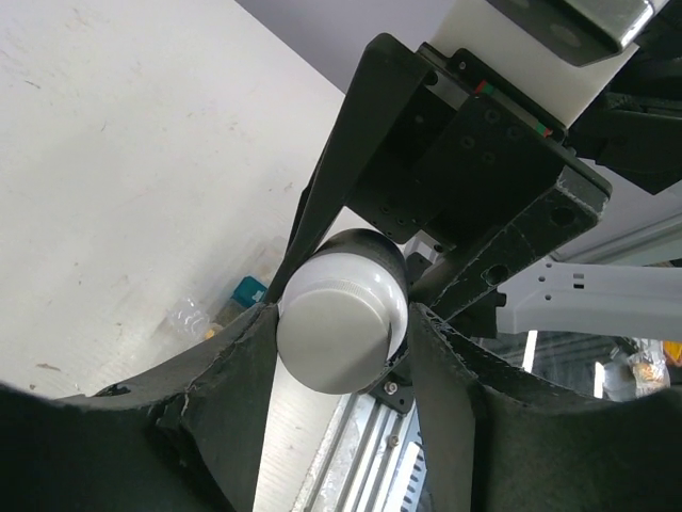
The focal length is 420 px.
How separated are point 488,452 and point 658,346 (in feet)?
2.906

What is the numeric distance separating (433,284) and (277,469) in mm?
277

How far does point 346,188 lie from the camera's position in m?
0.163

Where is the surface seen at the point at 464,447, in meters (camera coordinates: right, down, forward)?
(0.022, 0.033, 0.073)

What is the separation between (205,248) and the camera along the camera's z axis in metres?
0.413

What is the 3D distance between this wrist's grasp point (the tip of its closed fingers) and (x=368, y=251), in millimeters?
32

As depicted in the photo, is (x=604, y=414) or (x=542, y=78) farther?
(x=542, y=78)

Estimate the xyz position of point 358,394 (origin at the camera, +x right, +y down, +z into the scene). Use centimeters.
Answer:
(1.8, 14.1, 44.1)

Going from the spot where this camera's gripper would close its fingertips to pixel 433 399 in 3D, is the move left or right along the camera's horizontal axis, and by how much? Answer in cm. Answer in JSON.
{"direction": "right", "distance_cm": 2.2}

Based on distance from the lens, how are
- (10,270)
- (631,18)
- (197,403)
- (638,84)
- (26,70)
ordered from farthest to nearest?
(26,70), (10,270), (638,84), (631,18), (197,403)

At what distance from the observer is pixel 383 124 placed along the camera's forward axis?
0.491 ft

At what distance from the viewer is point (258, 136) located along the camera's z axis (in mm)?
495

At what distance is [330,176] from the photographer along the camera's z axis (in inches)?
6.43

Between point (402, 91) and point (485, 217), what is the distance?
0.220 ft

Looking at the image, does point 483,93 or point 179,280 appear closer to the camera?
point 483,93

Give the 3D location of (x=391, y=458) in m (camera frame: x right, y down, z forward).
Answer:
(0.052, 0.206, 0.432)

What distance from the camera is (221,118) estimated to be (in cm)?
47.8

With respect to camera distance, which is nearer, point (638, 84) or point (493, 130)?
point (493, 130)

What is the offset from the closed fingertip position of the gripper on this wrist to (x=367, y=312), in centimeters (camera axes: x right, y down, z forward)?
(0.8, -0.1, -1.3)

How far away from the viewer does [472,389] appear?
0.073m

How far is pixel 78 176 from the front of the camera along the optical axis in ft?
1.239

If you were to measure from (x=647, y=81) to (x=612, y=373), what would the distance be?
0.673 meters

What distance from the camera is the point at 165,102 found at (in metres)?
0.450

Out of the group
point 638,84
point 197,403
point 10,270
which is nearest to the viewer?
point 197,403

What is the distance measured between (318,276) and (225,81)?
0.437m

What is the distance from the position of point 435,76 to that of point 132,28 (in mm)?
454

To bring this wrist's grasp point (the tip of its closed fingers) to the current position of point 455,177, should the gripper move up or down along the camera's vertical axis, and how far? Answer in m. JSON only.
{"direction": "up", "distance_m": 0.052}
